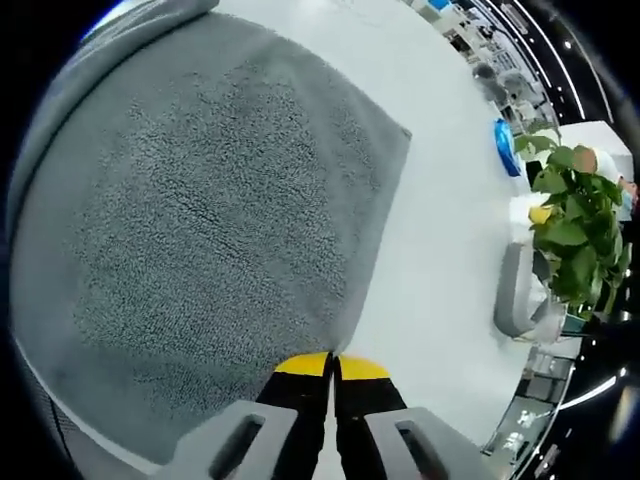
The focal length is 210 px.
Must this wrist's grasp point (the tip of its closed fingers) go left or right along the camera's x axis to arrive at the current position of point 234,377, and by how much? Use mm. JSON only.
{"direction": "left", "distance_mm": 58}

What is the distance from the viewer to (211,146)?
0.082 metres

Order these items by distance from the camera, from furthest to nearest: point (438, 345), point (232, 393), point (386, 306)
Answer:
point (438, 345), point (386, 306), point (232, 393)

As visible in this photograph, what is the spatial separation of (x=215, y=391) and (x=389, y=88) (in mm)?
274

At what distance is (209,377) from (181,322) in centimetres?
3.1

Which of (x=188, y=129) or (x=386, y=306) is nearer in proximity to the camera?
(x=188, y=129)

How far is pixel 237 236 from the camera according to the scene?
0.090m

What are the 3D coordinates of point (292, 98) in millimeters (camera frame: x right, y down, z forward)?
(-21, -94, 101)

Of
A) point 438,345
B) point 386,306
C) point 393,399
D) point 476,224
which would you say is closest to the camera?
point 393,399

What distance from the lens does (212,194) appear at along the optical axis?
0.083m

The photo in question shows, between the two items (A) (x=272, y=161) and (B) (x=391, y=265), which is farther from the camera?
(B) (x=391, y=265)

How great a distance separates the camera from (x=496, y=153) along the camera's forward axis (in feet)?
1.028

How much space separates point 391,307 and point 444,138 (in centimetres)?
20.3

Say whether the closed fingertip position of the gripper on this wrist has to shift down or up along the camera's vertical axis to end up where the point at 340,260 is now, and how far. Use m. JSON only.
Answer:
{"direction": "up", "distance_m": 0.051}

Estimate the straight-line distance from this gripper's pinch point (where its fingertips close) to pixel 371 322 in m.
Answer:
0.021

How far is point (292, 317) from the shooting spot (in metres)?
0.104

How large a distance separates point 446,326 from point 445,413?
6.24 inches

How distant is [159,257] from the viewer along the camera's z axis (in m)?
0.069

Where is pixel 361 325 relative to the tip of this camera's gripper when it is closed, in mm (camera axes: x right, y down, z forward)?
(11, -9, 3)

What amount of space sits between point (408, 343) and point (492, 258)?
0.211 metres

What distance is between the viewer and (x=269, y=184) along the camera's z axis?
0.321ft

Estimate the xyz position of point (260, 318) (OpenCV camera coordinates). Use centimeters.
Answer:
(-3.2, 3.1, 9.5)

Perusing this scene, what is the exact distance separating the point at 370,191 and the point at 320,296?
72 mm

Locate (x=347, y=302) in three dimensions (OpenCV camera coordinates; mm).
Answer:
(12, 29, 121)

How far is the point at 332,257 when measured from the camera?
0.381ft

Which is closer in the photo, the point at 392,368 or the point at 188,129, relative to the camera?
the point at 188,129

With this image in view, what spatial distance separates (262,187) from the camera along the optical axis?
9.6 centimetres
